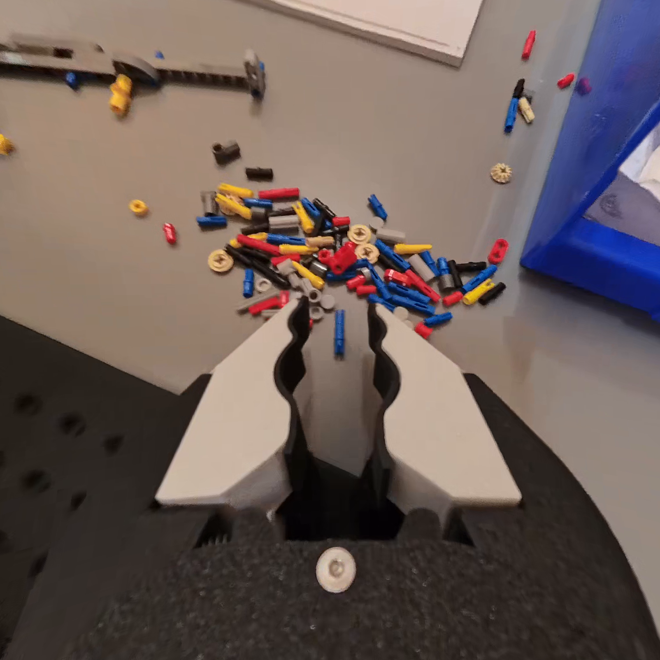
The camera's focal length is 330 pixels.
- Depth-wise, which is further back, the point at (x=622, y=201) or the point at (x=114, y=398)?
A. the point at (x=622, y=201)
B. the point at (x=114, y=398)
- A. the point at (x=622, y=201)
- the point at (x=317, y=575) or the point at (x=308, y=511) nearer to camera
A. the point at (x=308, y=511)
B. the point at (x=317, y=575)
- B. the point at (x=317, y=575)
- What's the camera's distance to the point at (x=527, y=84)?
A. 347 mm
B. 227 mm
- B. 227 mm
